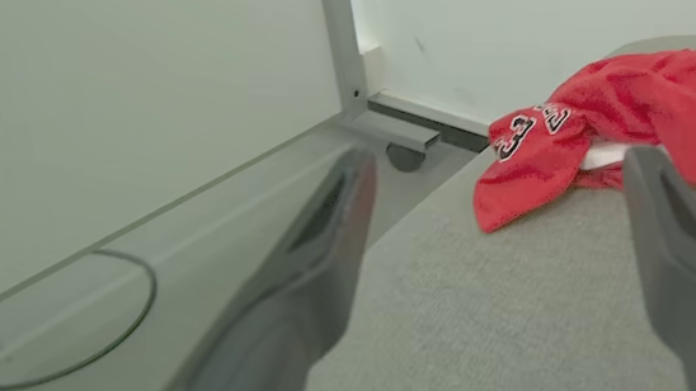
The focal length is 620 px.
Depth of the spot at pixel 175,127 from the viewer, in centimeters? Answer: 90.7cm
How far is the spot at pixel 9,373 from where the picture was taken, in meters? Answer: 0.909m
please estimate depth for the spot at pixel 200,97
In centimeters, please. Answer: 91.4cm
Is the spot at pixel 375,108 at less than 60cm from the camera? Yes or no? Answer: no
